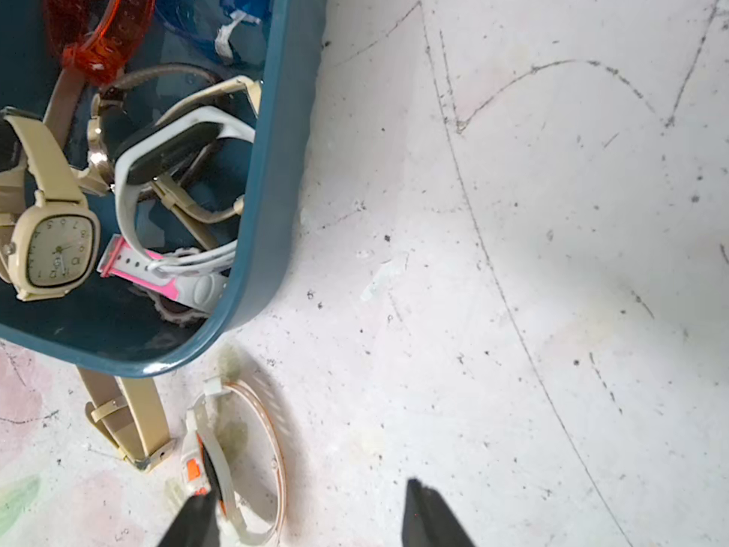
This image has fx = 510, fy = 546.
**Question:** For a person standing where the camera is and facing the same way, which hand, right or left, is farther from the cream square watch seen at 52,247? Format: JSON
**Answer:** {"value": "right"}

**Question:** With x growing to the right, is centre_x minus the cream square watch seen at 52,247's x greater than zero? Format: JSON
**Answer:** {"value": "yes"}

